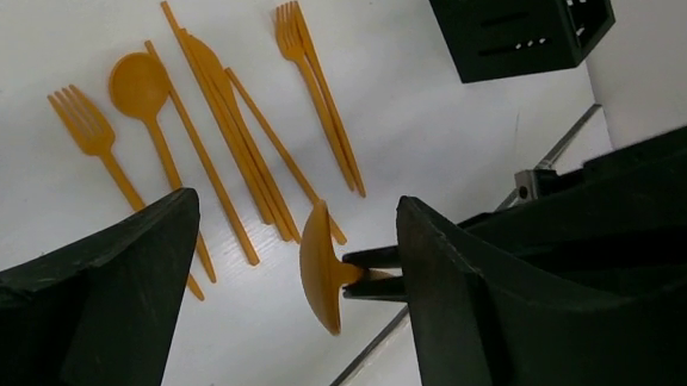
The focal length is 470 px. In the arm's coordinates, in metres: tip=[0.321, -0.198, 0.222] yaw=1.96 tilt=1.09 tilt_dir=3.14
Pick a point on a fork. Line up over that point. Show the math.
Fork: pixel (87, 124)
Spot straight below the gripper: (123, 191)
Gap right in the picture ≈ -0.026 m
Gap up in the picture ≈ 0.043 m
Picture right, in the arm's axes = (cos(yaw), sin(yaw)) = (cos(1.96), sin(1.96)) = (-0.379, 0.925)
Picture up, in the arm's axes = (-sin(yaw), cos(yaw)) = (-0.925, -0.379)
Move = gap right × picture right + gap up × picture up = -0.026 × (-0.379, 0.925) + 0.043 × (-0.925, -0.379) = (-0.030, -0.040) m
Target = tip + move = (0.321, -0.198) + (-0.030, -0.040) = (0.291, -0.238) m
Distance to move = √((-0.030)² + (-0.040)²) = 0.050 m
Lined up before the move (within 0.02 m)? 0.050 ≥ 0.02, so no
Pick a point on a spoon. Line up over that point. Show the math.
Spoon: pixel (140, 82)
Spot straight below the gripper: (123, 191)
Gap right in the picture ≈ 0.005 m
Gap up in the picture ≈ 0.073 m
Picture right, in the arm's axes = (cos(yaw), sin(yaw)) = (cos(1.96), sin(1.96)) = (-0.379, 0.925)
Picture up, in the arm's axes = (-sin(yaw), cos(yaw)) = (-0.925, -0.379)
Move = gap right × picture right + gap up × picture up = 0.005 × (-0.379, 0.925) + 0.073 × (-0.925, -0.379) = (-0.069, -0.023) m
Target = tip + move = (0.321, -0.198) + (-0.069, -0.023) = (0.252, -0.221) m
Distance to move = √((-0.069)² + (-0.023)²) = 0.073 m
Lined up before the move (within 0.02 m)? 0.073 ≥ 0.02, so no
